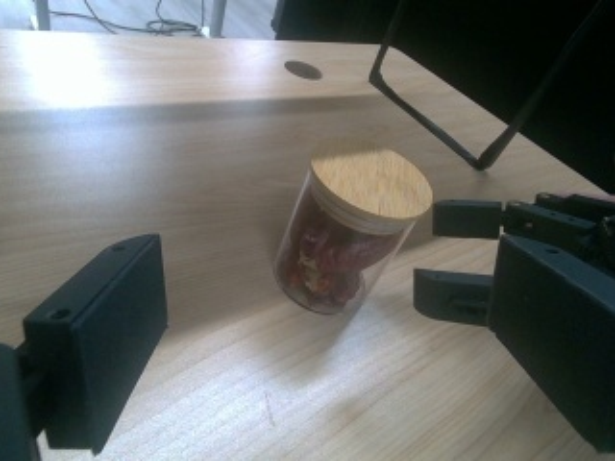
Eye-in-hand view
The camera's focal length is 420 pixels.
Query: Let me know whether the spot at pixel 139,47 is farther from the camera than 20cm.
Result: Yep.
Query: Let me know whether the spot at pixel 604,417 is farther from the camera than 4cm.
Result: Yep.
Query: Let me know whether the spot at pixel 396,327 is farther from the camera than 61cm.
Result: Nope.
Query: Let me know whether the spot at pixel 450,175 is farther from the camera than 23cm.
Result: Yep.
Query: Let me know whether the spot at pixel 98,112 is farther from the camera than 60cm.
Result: Nope.
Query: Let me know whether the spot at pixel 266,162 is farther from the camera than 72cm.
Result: Nope.
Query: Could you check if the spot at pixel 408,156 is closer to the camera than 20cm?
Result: Nope.
